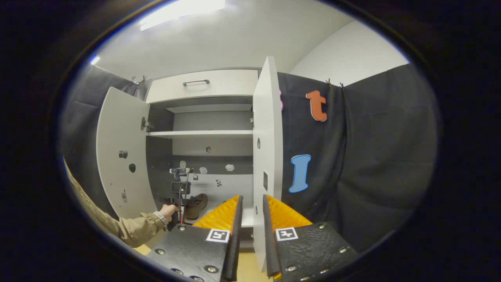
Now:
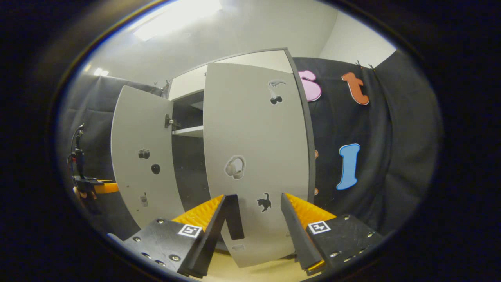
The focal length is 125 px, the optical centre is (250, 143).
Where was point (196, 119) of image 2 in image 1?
[167, 121]
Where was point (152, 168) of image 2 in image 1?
[129, 167]
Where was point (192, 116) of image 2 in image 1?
[164, 118]
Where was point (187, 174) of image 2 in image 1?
[156, 172]
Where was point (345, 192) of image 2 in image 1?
[298, 195]
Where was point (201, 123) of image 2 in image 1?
[172, 125]
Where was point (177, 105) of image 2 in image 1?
[153, 108]
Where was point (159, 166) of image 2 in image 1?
[134, 165]
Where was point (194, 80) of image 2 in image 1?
[172, 87]
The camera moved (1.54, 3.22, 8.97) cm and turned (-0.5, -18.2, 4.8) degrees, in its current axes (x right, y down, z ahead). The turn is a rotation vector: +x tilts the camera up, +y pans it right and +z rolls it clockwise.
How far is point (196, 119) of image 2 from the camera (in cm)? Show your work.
Same point in image 1: (167, 121)
Lens distortion: too large to triangulate
Depth by eye ~ 62.0 cm
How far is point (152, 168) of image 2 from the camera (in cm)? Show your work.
Same point in image 1: (129, 167)
Lens distortion: too large to triangulate
Depth by eye ~ 32.1 cm
